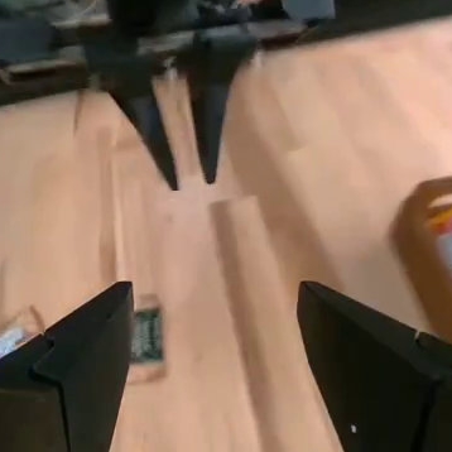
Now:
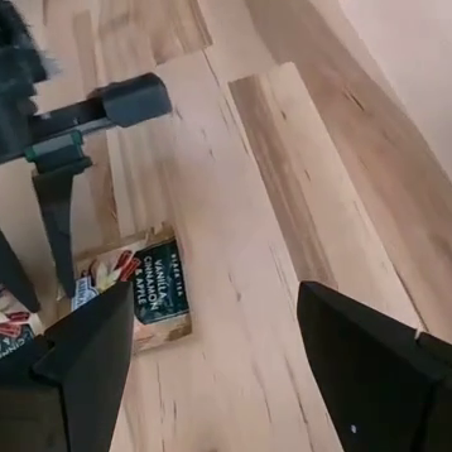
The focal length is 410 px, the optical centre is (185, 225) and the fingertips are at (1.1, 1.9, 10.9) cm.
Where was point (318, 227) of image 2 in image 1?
[257, 318]
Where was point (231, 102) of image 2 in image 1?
[209, 219]
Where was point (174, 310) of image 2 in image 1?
[154, 358]
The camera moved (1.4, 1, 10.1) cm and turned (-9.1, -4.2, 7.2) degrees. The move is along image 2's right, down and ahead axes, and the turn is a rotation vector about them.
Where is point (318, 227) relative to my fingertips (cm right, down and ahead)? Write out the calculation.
In image 1: (257, 318)
Lens distortion: small
Corrected for the turn = (257, 318) rotated by (9.1, 4.2, -7.2) degrees = (294, 241)
Disparity in x = 294 − 318 = -24 px
Pixels from centre = 294 − 185 = 109 px
Depth = (focal length × move right − pixels from centre × move ahead) / disparity = (410 × 1.4 − 109 × 10.1) / (-24) = (574 − 1100.9) / (-24) = -526.9 / (-24) = 22.0 cm
Right of the camera = (x − centre x) × depth / focal length = (318 − 185) × 22.0 / 410 = 7.1 cm
Down from the camera = (y − centre y) × depth / focal length = (227 − 225) × 22.0 / 410 = 0.1 cm
Offset = (right, down, depth) − fingertips = (7.1, 0.1, 22.0) − (1.1, 1.9, 10.9) = (6.0, -1.8, 11.1) cm
Between the fingers? no
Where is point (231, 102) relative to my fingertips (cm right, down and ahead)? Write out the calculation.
In image 1: (209, 219)
Lens distortion: small
Corrected for the turn = (209, 219) rotated by (9.1, 4.2, -7.2) degrees = (235, 148)
Disparity in y = 148 − 102 = 46 px
Pixels from centre = 148 − 225 = -77 px
Depth = (focal length × move down − pixels from centre × move ahead) / disparity = (410 × 1 − (-77) × 10.1) / 46 = (410 − (-777.7)) / 46 = 1187.7 / 46 = 25.8 cm
Right of the camera = (x − centre x) × depth / focal length = (231 − 185) × 25.8 / 410 = 2.9 cm
Down from the camera = (y − centre y) × depth / focal length = (102 − 225) × 25.8 / 410 = -7.7 cm
Offset = (right, down, depth) − fingertips = (2.9, -7.7, 25.8) − (1.1, 1.9, 10.9) = (1.8, -9.6, 14.9) cm
Between the fingers? no
